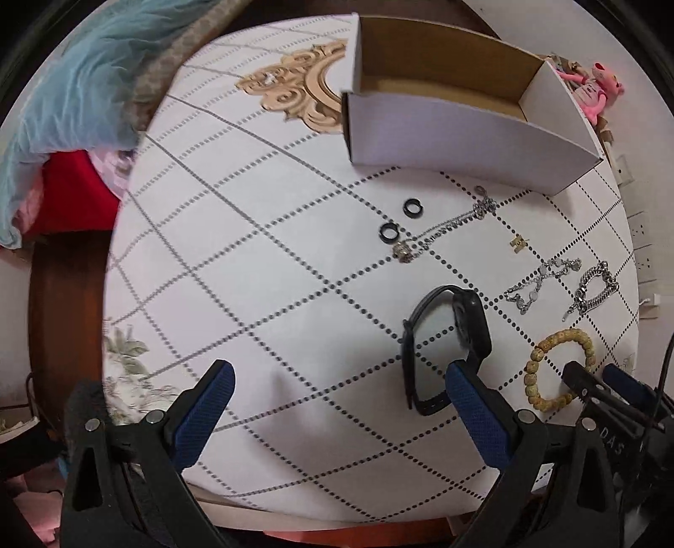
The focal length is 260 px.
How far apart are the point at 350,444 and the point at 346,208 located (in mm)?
154

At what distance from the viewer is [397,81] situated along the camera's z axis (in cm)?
17.7

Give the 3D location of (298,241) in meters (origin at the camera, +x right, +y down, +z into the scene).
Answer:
(-0.027, -0.029, 0.165)

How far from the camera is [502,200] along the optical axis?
6.25 inches

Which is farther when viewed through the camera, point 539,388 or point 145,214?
point 145,214

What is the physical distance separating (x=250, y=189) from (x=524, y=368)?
0.236 m

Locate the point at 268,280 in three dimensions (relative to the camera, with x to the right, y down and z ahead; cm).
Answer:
(-4.6, -0.4, 16.3)

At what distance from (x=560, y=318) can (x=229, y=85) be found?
1.237ft

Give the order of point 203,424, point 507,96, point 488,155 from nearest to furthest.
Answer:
point 203,424 → point 488,155 → point 507,96

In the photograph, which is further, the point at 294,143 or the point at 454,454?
the point at 294,143

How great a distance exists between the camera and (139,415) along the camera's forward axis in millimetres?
155

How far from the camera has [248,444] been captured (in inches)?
5.86

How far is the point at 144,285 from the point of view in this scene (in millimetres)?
171

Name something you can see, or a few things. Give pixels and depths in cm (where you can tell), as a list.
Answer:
- white cloth-covered table [252,295]: 16.3 cm
- thin necklace [446,227]
- open cardboard box [455,126]: 11.3 cm
- black watch [446,345]: 14.9 cm

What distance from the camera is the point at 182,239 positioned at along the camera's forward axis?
0.173 meters

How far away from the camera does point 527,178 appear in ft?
0.470

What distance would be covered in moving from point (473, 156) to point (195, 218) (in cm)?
20.5

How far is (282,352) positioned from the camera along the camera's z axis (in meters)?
0.156
